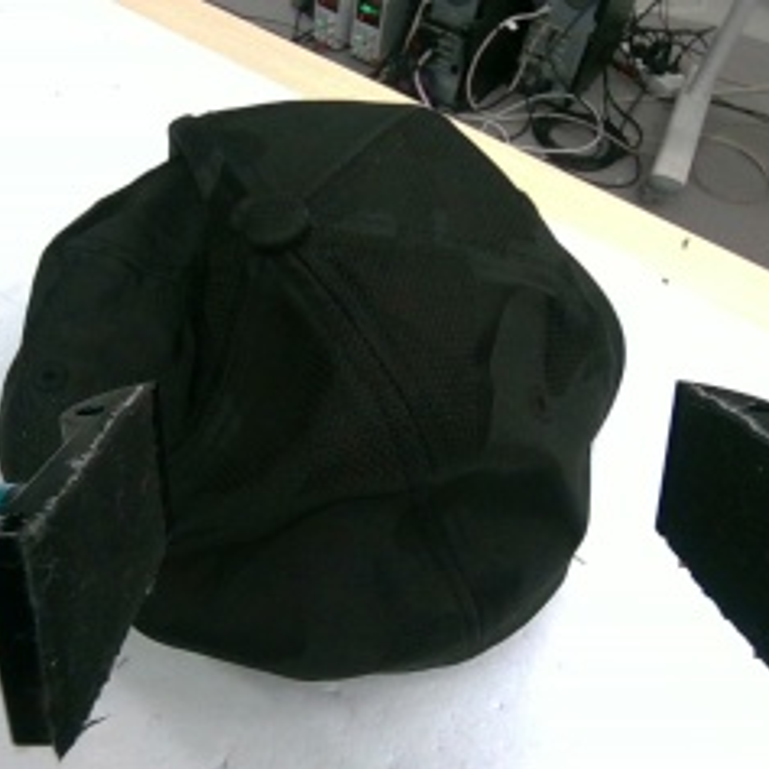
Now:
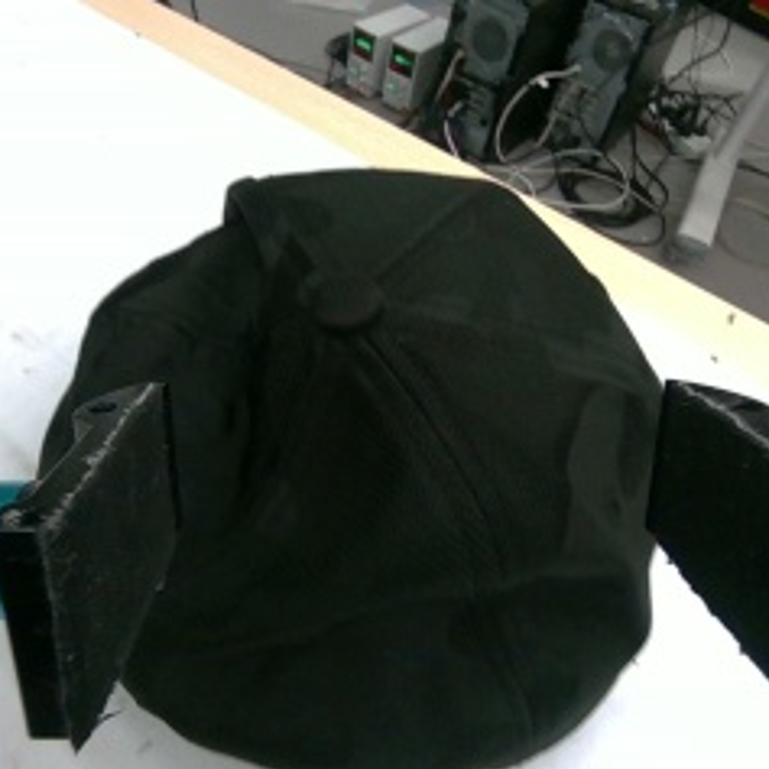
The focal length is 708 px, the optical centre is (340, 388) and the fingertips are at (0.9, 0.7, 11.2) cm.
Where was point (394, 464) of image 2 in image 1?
[323, 368]
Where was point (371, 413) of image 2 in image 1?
[302, 324]
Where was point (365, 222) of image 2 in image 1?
[295, 148]
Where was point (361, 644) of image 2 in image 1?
[307, 541]
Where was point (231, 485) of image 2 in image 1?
[180, 404]
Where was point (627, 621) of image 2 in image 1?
[563, 515]
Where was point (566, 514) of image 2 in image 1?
[489, 409]
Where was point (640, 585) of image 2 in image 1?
[574, 481]
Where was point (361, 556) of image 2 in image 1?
[298, 456]
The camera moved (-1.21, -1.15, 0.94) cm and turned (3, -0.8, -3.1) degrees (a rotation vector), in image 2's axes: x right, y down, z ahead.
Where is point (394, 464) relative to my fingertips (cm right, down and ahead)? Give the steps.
Match in image 1: (323, 368)
Lens distortion: small
Corrected for the turn = (323, 368) rotated by (-3, 0.8, 3.1) degrees = (333, 404)
Disparity in x = 333 - 394 = -61 px
Pixels from centre = 333 - 340 = -7 px
Depth = (focal length * move right - pixels from centre * move ahead) / disparity = (708 * (-1.21) - (-7) * 0.94) / (-61) = (-856.68 - (-6.58)) / (-61) = -850.1 / (-61) = 13.9 cm
Right of the camera = (x - centre x) * depth / focal length = (394 - 340) * 13.9 / 708 = 1.1 cm
Down from the camera = (y - centre y) * depth / focal length = (464 - 388) * 13.9 / 708 = 1.5 cm
Offset = (right, down, depth) - fingertips = (1.1, 1.5, 13.9) - (0.9, 0.7, 11.2) = (0.2, 0.8, 2.7) cm
Between the fingers? no
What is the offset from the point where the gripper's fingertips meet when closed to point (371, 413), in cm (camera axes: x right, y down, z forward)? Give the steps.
Match in image 1: (302, 324)
Lens distortion: small
Corrected for the turn = (302, 324) rotated by (-3, 0.8, 3.1) degrees = (315, 360)
Disparity in x = 315 - 371 = -56 px
Pixels from centre = 315 - 340 = -25 px
Depth = (focal length * move right - pixels from centre * move ahead) / disparity = (708 * (-1.21) - (-25) * 0.94) / (-56) = (-856.68 - (-23.5)) / (-56) = -833.18 / (-56) = 14.9 cm
Right of the camera = (x - centre x) * depth / focal length = (371 - 340) * 14.9 / 708 = 0.7 cm
Down from the camera = (y - centre y) * depth / focal length = (413 - 388) * 14.9 / 708 = 0.5 cm
Offset = (right, down, depth) - fingertips = (0.7, 0.5, 14.9) - (0.9, 0.7, 11.2) = (-0.2, -0.2, 3.7) cm
Between the fingers? no
